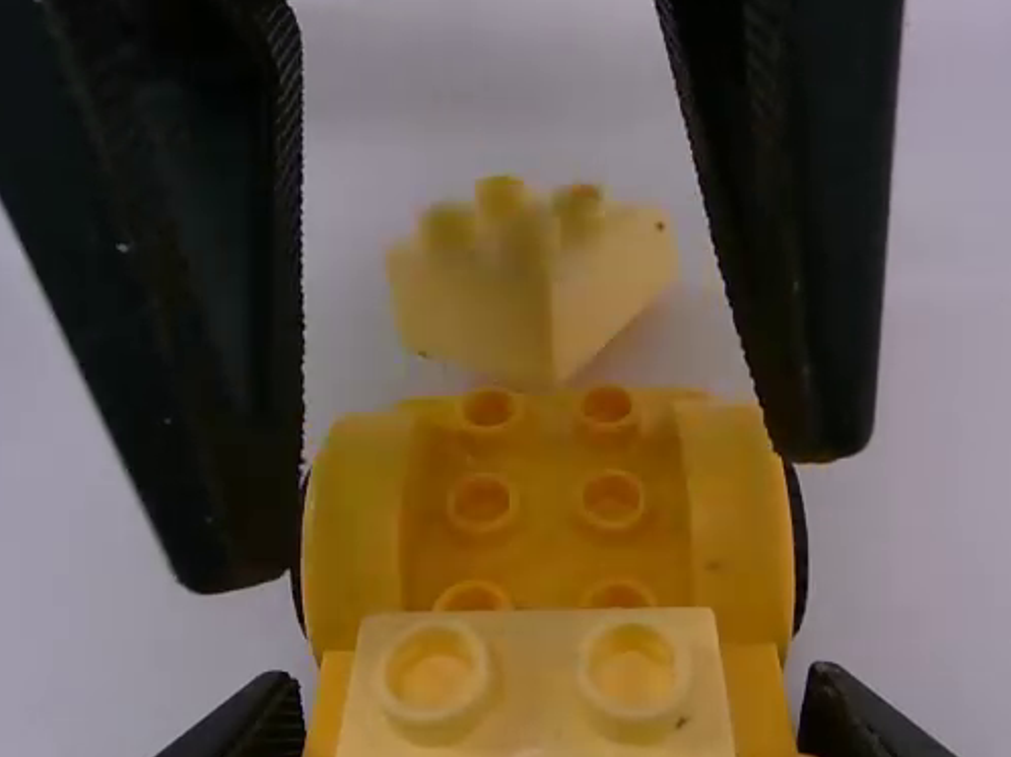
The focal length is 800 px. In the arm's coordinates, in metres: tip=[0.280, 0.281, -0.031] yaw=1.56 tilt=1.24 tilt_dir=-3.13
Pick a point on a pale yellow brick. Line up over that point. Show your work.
Pale yellow brick: at (534, 739)
Going straight down, the gripper lands at: (548, 713)
Gap right in the picture ≈ 0.001 m
Gap up in the picture ≈ -0.015 m
Picture right, in the arm's axes = (cos(yaw), sin(yaw)) = (cos(1.56), sin(1.56)) = (0.011, 1.000)
Picture up, in the arm's axes = (-sin(yaw), cos(yaw)) = (-1.000, 0.011)
Move = gap right · picture right + gap up · picture up = 0.001 · (0.011, 1.000) + (-0.015) · (-1.000, 0.011) = (0.015, 0.001) m
Goal = tip + move = (0.280, 0.281) + (0.015, 0.001) = (0.295, 0.282) m
Distance to move = √(0.015² + 0.001²) = 0.015 m
Lined up to begin with (within 0.02 m)? 0.015 < 0.02, so yes
